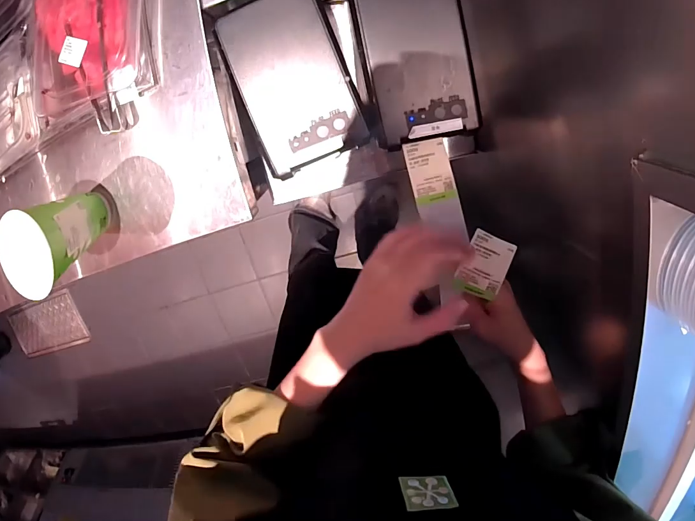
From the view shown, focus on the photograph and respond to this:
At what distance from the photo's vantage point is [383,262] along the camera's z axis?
13.04 inches

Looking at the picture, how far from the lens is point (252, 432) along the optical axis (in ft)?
1.06

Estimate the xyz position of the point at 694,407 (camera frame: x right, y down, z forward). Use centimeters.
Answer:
(33.8, 15.7, 25.9)

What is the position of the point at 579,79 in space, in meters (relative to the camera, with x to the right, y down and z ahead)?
(0.273, -0.224, 0.381)

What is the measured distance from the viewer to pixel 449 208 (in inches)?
16.09

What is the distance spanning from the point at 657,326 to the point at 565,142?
0.30 metres

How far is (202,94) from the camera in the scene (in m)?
0.38

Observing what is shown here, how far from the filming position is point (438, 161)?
411 mm

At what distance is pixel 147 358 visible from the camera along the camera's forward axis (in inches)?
54.80

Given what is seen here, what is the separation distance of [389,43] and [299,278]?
54.8cm

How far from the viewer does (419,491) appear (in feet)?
0.74

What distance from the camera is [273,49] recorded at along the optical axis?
0.34 meters

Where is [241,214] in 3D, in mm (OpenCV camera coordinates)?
(-119, -50, 426)

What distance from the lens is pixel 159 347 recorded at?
1390 mm

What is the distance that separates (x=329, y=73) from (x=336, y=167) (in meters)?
0.23

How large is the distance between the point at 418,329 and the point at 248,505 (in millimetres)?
202

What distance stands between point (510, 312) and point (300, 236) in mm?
695
